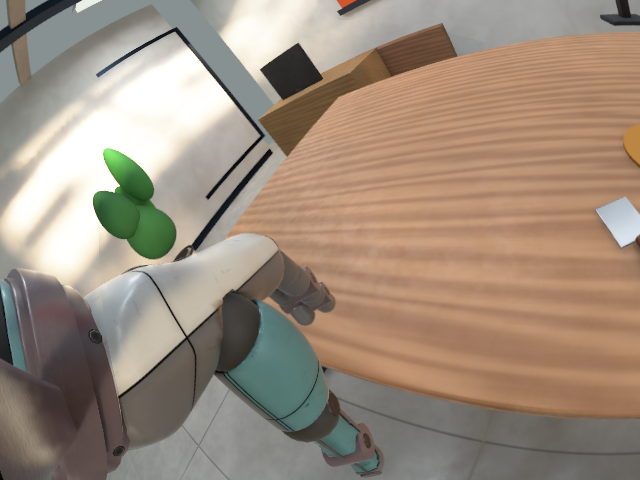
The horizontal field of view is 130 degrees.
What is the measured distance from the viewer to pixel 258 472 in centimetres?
102.1

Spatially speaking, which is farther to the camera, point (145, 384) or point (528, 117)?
point (528, 117)

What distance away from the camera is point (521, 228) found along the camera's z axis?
394 mm

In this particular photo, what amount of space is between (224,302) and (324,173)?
2.946ft

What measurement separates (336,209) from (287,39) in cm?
396.1

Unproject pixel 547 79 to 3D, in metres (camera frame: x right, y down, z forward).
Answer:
(0.736, -0.519, 0.590)

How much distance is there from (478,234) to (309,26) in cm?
401.5

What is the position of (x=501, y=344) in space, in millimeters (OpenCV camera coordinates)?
(244, 141, 306)

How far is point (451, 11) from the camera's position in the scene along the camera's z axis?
222.3 centimetres

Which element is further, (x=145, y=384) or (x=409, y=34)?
(x=409, y=34)

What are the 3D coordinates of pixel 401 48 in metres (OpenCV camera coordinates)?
(0.889, -2.089, 2.485)

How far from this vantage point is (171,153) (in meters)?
3.179

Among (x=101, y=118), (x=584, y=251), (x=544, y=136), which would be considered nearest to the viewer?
(x=584, y=251)

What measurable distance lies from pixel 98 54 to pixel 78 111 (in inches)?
34.04

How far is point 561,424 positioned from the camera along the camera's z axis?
21.40 inches

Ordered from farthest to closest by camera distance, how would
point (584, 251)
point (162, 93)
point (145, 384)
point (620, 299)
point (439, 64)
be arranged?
point (162, 93) > point (439, 64) > point (584, 251) > point (620, 299) > point (145, 384)

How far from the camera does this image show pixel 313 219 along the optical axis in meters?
0.787

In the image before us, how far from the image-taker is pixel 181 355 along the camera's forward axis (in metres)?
0.065

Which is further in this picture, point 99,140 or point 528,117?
point 99,140

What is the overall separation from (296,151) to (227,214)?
2597 millimetres

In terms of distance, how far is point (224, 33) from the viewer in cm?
362.1

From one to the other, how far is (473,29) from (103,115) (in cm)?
450.3

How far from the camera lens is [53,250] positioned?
6.829 ft
